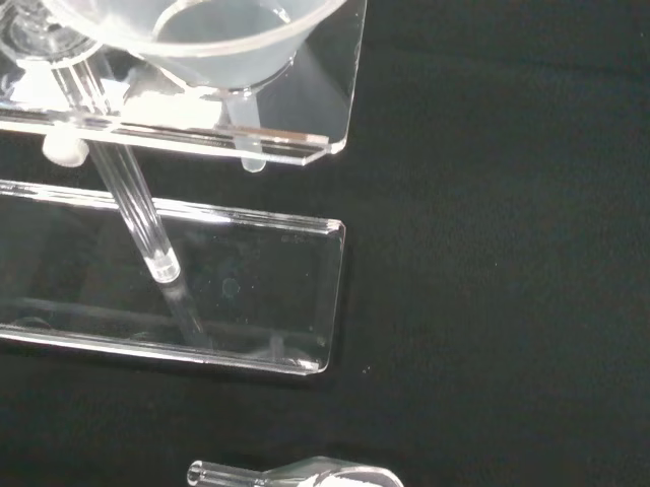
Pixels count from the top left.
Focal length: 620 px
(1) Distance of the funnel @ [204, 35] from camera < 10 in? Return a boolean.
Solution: true
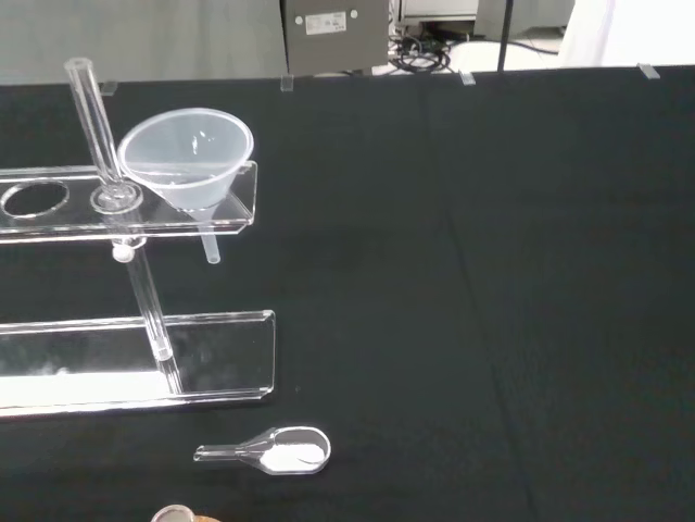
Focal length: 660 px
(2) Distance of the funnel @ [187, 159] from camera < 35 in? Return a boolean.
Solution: true
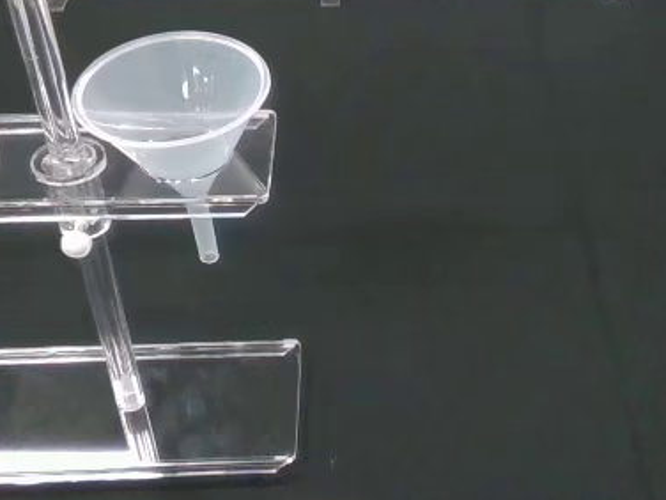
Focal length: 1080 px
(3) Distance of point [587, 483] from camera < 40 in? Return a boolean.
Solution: true
